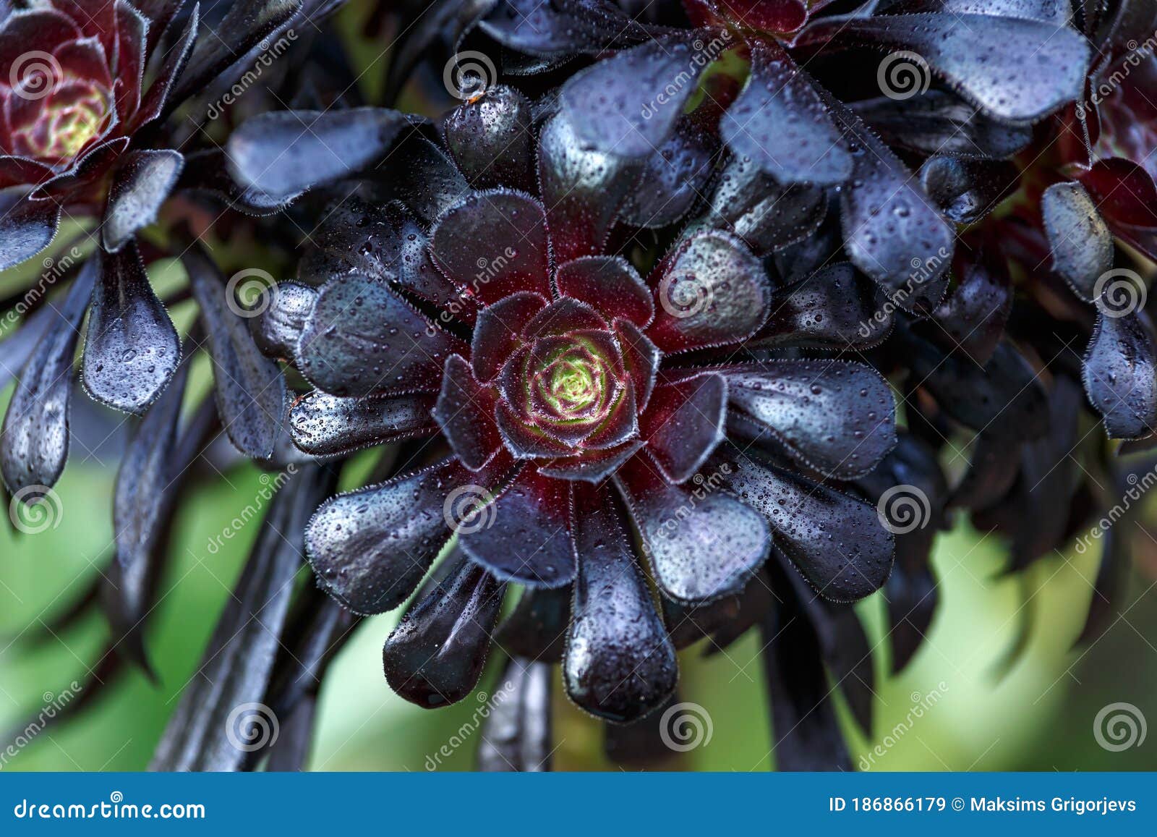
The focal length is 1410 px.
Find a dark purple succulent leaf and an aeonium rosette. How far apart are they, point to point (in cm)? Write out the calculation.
Dark purple succulent leaf: at (242, 644), depth ~ 33.6 cm
Aeonium rosette: at (562, 412), depth ~ 27.1 cm
Gap across the image ~ 9.5 cm
Depth gap = 33.6 - 27.1 = 6.5 cm
Total distance = sqrt(gap across the image**2 + depth gap**2) = sqrt(9.5**2 + 6.5**2) = 11.5 cm
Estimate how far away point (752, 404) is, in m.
0.26
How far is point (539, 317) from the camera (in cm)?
27.2
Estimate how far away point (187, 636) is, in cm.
44.6
